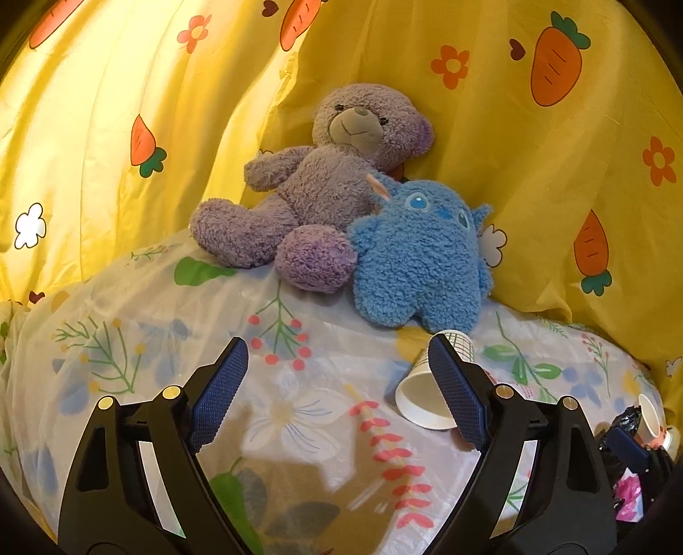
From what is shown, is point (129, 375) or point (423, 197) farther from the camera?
point (423, 197)

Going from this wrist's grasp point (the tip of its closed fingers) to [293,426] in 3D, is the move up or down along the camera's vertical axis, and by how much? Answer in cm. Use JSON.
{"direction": "down", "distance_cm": 8.5}

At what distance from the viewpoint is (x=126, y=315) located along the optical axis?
0.21 m

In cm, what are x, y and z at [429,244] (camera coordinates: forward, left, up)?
(26.8, -9.8, 3.0)

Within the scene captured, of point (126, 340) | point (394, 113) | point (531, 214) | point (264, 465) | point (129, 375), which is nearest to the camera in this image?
point (264, 465)

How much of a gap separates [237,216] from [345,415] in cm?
26.2

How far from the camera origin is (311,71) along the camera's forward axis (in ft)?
1.20

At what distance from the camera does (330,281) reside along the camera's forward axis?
269 millimetres

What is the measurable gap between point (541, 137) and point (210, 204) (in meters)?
0.46

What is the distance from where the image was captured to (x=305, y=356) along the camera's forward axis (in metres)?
0.23

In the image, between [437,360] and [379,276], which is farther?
[379,276]

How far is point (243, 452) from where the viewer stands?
5.78 inches

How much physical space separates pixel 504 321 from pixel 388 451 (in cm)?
25.3

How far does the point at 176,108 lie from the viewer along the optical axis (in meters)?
0.32

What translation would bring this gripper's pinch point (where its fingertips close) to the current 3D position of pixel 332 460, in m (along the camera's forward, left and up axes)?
(0.025, 0.004, -0.105)

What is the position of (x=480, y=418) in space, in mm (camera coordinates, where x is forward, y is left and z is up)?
(62, -43, -45)

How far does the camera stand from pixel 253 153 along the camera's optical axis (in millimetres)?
442

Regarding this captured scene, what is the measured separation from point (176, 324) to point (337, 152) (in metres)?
0.32

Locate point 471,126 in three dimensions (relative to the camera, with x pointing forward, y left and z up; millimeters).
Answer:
(280, -181, 199)

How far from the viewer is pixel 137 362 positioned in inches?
6.98

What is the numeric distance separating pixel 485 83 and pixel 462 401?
362 mm

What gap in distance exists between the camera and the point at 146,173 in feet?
1.19

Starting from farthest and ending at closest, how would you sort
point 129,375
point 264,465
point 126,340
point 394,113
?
point 394,113
point 126,340
point 129,375
point 264,465

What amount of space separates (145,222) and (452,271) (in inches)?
21.35

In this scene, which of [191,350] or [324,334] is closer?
[191,350]

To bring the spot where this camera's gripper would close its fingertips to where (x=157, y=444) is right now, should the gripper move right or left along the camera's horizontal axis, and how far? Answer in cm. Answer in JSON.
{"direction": "left", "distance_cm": 4.8}

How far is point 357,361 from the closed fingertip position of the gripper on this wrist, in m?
0.12
